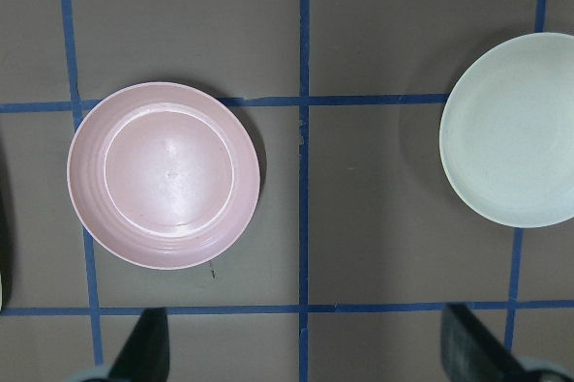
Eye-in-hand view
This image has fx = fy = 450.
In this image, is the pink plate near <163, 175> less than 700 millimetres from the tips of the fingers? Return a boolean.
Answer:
True
